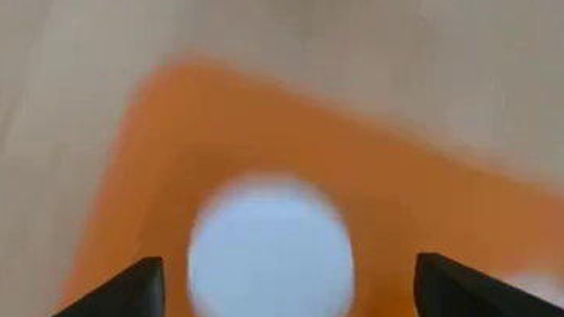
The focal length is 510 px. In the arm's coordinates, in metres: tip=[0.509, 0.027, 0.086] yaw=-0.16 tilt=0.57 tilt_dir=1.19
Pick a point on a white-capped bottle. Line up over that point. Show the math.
White-capped bottle: pixel (270, 265)
Where the gripper would land: (284, 286)
Gap right in the picture ~ -0.004 m
Gap up in the picture ~ 0.004 m
Picture right, in the arm's axes = (cos(yaw), sin(yaw)) = (cos(-0.16), sin(-0.16)) = (0.987, -0.159)
Picture up, in the arm's axes = (-sin(yaw), cos(yaw)) = (0.159, 0.987)
Move = gap right * picture right + gap up * picture up = -0.004 * (0.987, -0.159) + 0.004 * (0.159, 0.987) = (-0.003, 0.005) m
New position = tip + move = (0.509, 0.027) + (-0.003, 0.005) = (0.506, 0.032) m
Distance to move = sqrt((-0.003)**2 + 0.005**2) = 0.006 m
Lined up to begin with (within 0.02 m)? 0.006 < 0.02, so yes
